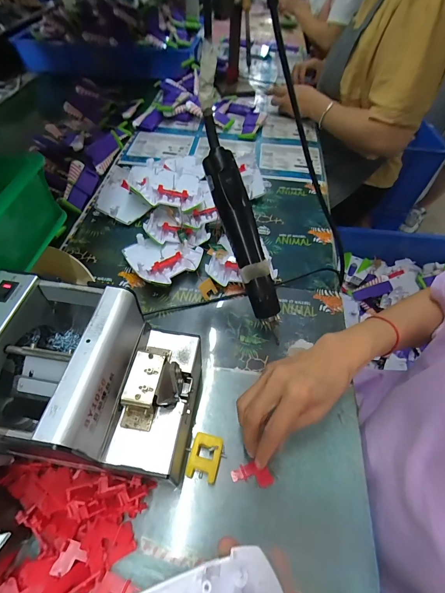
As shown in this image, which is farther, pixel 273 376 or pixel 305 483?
pixel 305 483

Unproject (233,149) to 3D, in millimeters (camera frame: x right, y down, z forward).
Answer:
(25, -341, 686)

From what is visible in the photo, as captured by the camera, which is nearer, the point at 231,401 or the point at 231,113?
the point at 231,401

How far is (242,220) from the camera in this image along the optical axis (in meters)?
0.335

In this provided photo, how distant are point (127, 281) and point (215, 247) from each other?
141 millimetres

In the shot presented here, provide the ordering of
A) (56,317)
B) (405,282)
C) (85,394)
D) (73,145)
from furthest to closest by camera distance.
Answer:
(405,282)
(73,145)
(56,317)
(85,394)

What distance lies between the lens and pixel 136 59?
2.607ft

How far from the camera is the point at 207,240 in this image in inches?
18.40

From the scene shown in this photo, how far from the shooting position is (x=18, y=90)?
0.788 meters

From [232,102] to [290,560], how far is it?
2.916 feet

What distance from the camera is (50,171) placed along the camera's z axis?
1.902ft

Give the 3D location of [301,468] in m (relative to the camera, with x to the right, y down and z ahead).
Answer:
(0.080, 0.174, 0.300)

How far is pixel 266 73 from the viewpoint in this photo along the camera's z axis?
2.847 feet

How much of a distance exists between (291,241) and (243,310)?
0.539ft

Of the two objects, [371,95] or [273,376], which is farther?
[371,95]

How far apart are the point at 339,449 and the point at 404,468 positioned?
0.062m

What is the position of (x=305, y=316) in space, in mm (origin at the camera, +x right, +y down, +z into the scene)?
(115, 28, 410)

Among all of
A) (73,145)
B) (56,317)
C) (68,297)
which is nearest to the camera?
(68,297)

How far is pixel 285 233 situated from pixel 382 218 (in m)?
1.064

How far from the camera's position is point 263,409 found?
0.853 ft

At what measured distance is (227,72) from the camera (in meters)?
0.778

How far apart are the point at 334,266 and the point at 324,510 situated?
0.318 m

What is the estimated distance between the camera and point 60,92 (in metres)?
0.828
